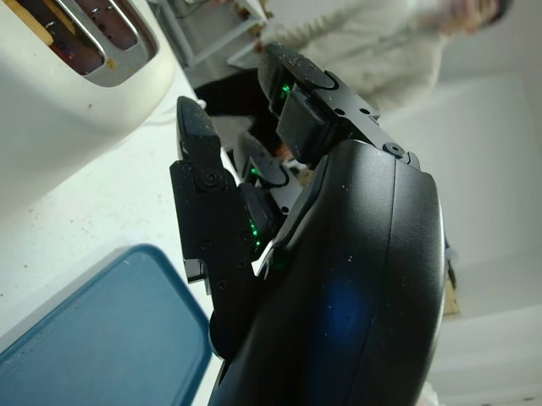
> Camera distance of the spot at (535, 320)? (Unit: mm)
2609
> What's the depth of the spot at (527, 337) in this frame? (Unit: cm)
265.9
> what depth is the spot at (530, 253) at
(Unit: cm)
276.4
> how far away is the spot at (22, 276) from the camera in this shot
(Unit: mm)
184
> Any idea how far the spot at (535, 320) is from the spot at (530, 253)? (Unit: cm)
72.7
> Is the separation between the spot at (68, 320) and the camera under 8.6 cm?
no
